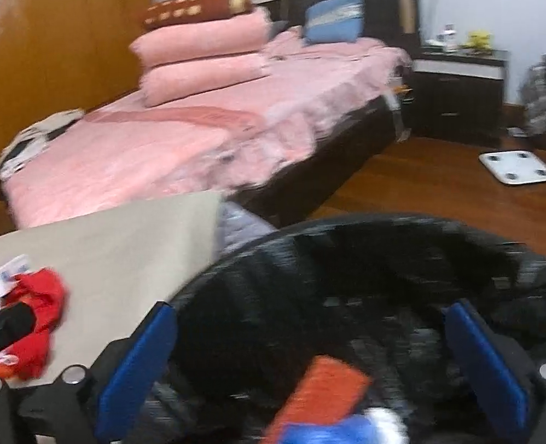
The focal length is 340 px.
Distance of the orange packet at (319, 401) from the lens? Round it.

Around 0.29 m.

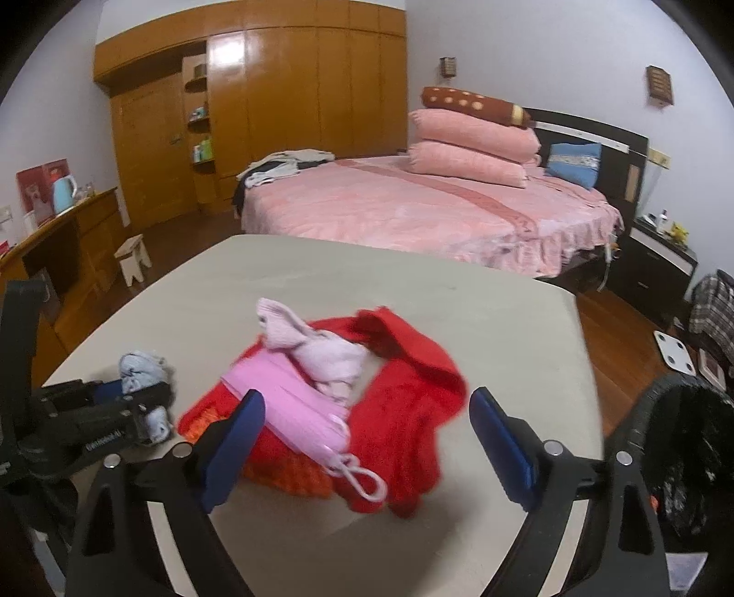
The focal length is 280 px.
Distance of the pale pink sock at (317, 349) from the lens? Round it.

Around 0.17 m.

